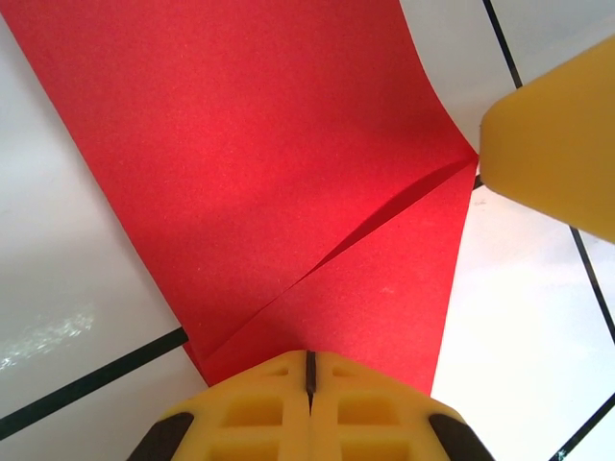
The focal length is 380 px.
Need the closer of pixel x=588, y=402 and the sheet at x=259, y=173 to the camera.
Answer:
sheet at x=259, y=173
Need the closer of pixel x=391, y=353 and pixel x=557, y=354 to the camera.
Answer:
pixel x=391, y=353
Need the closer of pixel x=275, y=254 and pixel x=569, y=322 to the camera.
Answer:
pixel x=275, y=254
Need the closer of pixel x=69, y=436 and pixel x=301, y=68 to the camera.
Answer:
pixel x=69, y=436
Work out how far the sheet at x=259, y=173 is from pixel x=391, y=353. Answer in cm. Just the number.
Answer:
6.3
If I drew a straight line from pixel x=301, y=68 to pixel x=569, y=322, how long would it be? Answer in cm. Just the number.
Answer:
13.2
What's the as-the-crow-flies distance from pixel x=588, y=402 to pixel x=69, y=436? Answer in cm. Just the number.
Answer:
16.9
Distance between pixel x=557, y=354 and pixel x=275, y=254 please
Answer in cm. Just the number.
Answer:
11.4
